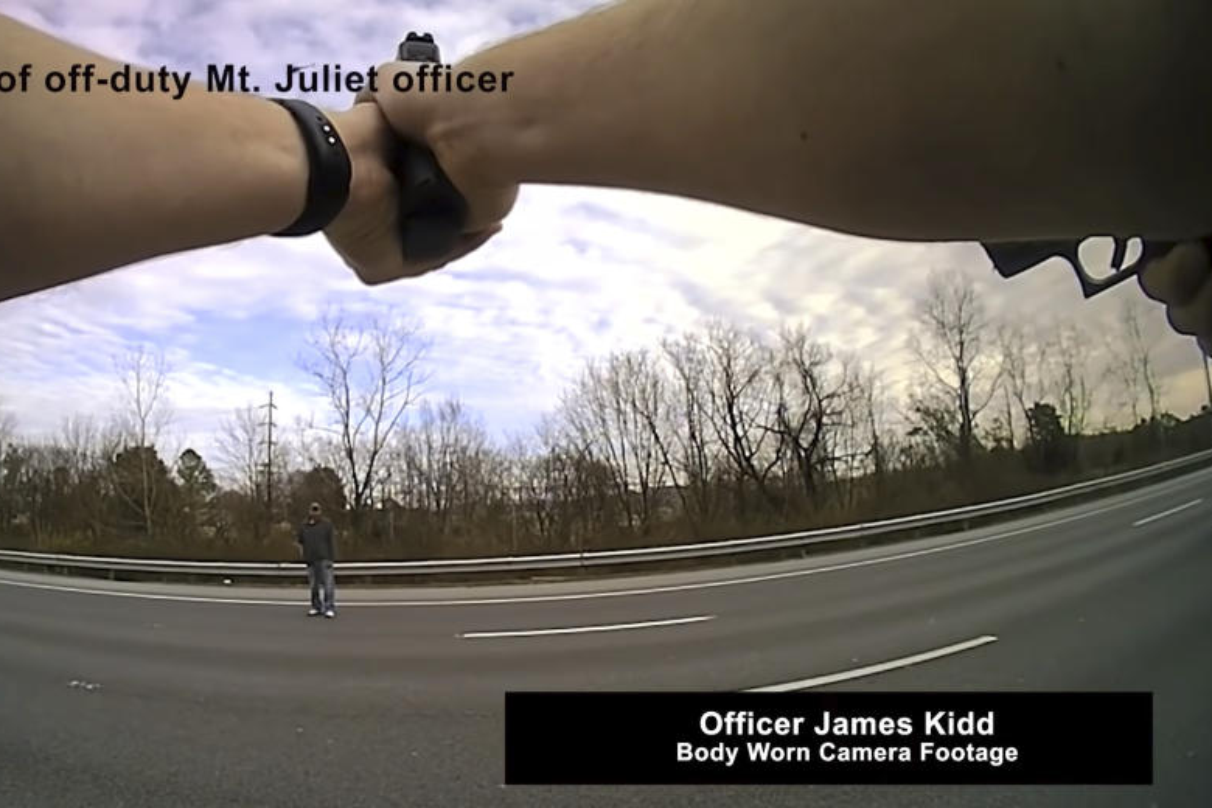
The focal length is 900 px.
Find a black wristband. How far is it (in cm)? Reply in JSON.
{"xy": [322, 168], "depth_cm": 50.2}
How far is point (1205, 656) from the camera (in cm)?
49.8
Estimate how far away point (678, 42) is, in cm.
38.5
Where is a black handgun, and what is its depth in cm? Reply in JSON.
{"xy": [426, 182], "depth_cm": 52.7}
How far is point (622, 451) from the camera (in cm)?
54.4
